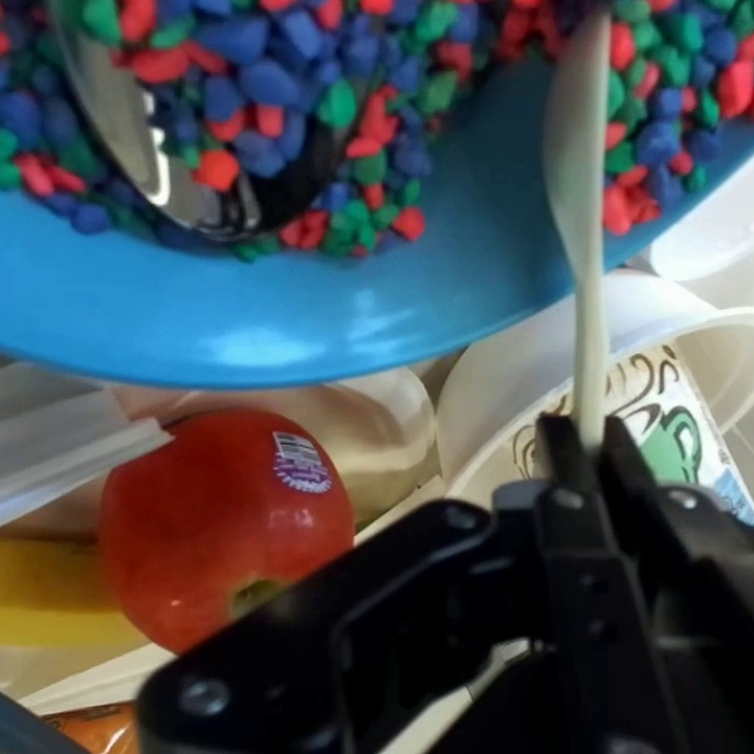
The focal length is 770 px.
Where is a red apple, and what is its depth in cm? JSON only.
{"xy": [224, 522], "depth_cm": 21.1}
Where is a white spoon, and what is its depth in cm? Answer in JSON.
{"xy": [578, 97], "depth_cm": 13.4}
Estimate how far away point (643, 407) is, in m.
0.255
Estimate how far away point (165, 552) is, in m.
0.209
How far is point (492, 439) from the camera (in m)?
0.238
